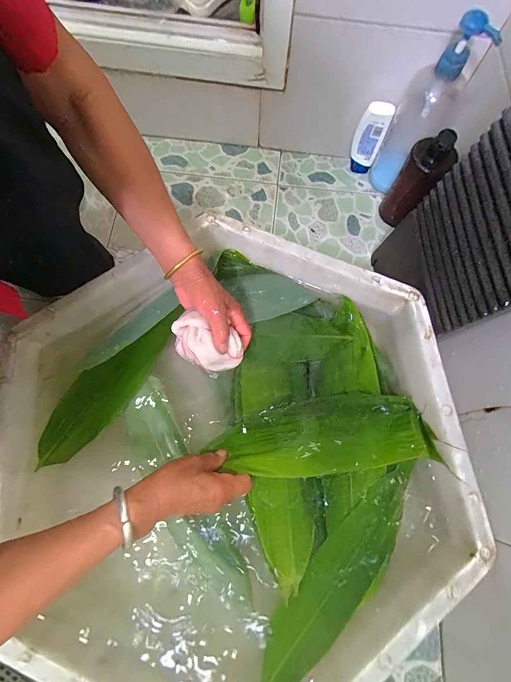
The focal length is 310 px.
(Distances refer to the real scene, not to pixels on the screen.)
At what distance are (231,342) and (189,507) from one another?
195mm

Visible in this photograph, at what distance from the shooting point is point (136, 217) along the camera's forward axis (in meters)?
0.346

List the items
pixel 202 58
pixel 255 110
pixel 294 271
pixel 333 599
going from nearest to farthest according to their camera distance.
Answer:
pixel 333 599, pixel 294 271, pixel 202 58, pixel 255 110

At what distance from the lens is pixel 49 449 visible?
1.282 feet

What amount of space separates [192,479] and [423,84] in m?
0.649

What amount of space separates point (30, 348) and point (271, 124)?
22.75 inches

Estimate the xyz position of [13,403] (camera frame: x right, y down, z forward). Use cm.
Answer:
(-30.0, 7.7, 38.1)

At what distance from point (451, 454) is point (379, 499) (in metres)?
0.101

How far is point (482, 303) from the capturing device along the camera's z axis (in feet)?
1.122

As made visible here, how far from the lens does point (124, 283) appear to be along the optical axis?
17.04 inches

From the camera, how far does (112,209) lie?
0.584m

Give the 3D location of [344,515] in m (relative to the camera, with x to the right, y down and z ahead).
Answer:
(0.110, 0.217, 0.383)

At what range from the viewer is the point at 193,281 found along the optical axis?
37.8 centimetres

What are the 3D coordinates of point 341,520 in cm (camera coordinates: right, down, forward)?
(10.6, 22.2, 38.1)

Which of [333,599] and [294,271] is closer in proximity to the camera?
[333,599]

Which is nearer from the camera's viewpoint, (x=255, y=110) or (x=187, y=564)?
(x=187, y=564)

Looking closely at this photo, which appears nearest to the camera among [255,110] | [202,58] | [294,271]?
[294,271]

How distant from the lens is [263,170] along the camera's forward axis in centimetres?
63.2

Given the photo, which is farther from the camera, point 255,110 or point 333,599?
point 255,110

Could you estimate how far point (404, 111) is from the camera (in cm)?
50.2

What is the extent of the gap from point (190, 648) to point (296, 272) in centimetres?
47.3

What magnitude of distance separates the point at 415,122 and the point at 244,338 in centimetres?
44.4

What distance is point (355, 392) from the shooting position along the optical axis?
43.2cm
